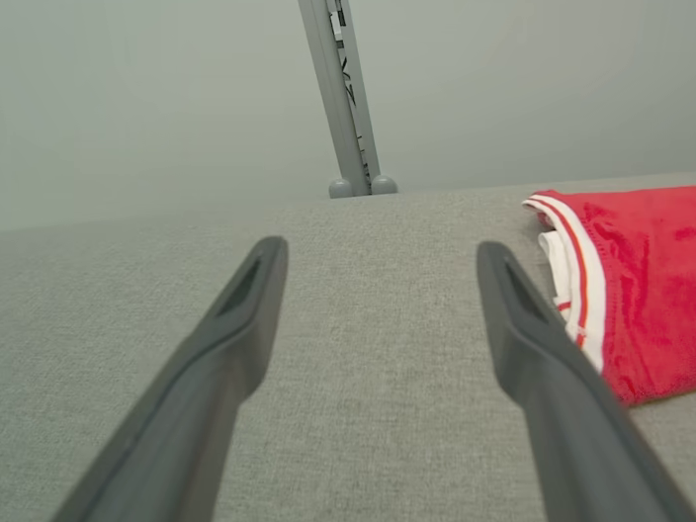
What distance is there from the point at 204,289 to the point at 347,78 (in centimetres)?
44.1

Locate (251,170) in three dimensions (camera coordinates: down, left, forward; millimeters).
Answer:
(-149, 157, 801)

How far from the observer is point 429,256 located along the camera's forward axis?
32.8 centimetres

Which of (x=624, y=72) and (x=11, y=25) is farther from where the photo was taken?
(x=11, y=25)

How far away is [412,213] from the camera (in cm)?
39.7

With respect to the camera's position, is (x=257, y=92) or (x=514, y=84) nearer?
(x=514, y=84)

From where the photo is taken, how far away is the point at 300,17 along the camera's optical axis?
2.093 ft

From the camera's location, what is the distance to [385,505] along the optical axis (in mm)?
196

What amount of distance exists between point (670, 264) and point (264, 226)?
305mm

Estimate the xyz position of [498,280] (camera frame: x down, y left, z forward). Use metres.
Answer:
(0.004, -0.029, 0.093)

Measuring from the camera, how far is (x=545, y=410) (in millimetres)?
73

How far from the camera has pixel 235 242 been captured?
40.9cm

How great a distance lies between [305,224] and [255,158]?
41.2cm

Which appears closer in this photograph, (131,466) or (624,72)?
(131,466)

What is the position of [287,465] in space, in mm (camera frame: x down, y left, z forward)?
(88, 26, 219)

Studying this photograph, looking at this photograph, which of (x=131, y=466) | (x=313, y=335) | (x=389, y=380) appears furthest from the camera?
(x=313, y=335)

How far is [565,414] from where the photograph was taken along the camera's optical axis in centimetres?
6.8

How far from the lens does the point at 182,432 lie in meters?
0.070

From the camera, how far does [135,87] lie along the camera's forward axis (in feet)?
2.487

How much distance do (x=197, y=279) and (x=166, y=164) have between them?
534mm

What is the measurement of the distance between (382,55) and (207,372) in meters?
0.641

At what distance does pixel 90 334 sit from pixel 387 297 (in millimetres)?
199

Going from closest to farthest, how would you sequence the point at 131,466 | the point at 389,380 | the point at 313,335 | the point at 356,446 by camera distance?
1. the point at 131,466
2. the point at 356,446
3. the point at 389,380
4. the point at 313,335
